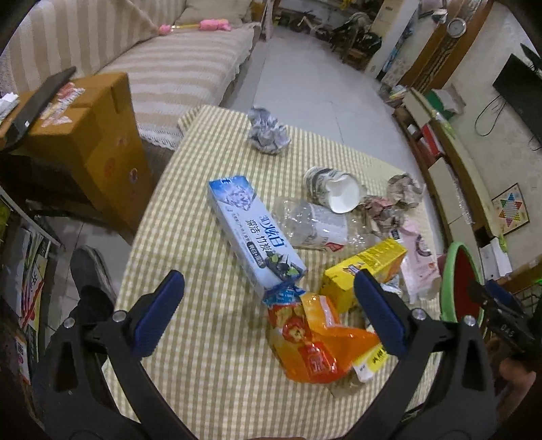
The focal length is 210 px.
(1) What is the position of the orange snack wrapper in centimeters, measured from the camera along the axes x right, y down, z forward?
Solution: [4.1, 11.6, 15.8]
